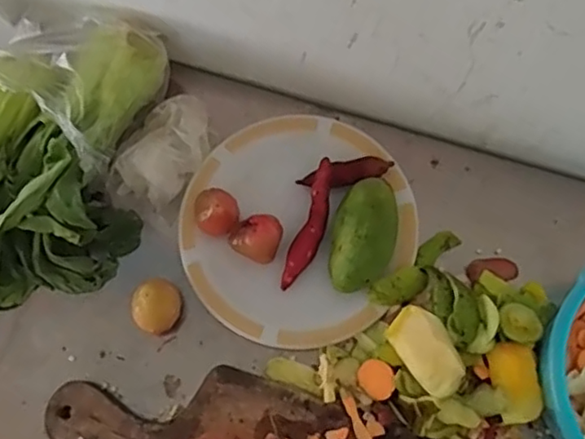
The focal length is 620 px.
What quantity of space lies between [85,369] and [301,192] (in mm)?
262

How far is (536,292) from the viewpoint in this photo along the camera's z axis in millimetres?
546

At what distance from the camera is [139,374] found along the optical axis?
578 mm

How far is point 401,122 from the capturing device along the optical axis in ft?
2.044

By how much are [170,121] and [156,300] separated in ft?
0.540

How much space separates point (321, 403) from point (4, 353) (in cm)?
30.1

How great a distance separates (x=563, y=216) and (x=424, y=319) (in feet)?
0.597

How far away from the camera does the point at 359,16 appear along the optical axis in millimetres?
485

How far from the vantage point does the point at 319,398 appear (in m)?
0.547

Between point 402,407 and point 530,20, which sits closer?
point 530,20

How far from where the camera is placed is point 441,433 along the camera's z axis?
528mm

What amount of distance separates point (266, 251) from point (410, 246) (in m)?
0.133

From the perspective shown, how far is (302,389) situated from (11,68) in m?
0.403

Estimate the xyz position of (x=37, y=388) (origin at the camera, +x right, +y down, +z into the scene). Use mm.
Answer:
(-235, 155, 576)

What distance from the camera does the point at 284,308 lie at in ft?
1.898

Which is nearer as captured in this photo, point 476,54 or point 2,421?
point 476,54

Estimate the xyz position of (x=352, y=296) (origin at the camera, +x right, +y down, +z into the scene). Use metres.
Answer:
(0.055, 0.070, 0.570)

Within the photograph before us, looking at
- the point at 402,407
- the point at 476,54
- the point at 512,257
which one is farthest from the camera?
the point at 512,257

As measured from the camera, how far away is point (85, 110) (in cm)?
58.4

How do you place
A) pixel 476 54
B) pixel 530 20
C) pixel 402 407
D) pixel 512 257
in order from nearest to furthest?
1. pixel 530 20
2. pixel 476 54
3. pixel 402 407
4. pixel 512 257

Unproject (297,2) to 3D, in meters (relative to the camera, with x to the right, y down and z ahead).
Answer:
(0.004, -0.170, 0.489)

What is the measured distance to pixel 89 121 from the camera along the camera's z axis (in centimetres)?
58.9

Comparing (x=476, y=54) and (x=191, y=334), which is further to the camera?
(x=191, y=334)
